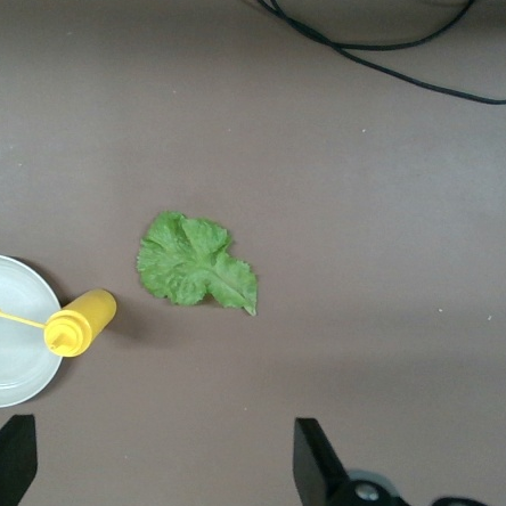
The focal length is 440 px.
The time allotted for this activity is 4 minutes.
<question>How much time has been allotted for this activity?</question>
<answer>4 minutes</answer>
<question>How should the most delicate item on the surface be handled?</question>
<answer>The green leaf should be grasped lightly so that it is neither crushed nor torn.</answer>
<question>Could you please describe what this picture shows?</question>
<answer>The picture shows a green lettuce-like leaf, a yellow squeeze bottle and part of a pale round plate on a greyish-brown surface, with dark cables at the top and black gripper parts at the bottom.</answer>
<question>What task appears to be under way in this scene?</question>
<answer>A gripper appears to be positioned to handle food-related items on a surface, although the exact task is not clear.</answer>
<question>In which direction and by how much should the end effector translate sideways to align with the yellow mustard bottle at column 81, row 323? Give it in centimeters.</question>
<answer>10.1cm to the left</answer>
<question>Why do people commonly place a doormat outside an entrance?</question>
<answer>A doormat allows people to wipe dirt and moisture from their shoes before entering.</answer>
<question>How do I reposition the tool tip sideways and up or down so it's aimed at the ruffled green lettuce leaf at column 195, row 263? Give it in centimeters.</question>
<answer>1.2cm to the right, then 1.9cm up</answer>
